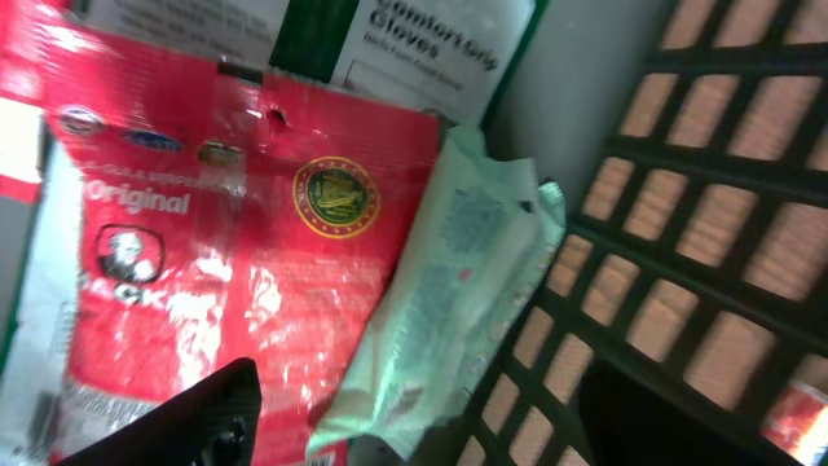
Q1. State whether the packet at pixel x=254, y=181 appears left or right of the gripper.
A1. left

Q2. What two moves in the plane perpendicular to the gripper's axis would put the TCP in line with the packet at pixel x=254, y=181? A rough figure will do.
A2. 5 cm left and 3 cm up

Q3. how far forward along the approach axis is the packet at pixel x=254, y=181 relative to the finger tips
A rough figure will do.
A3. 5 cm

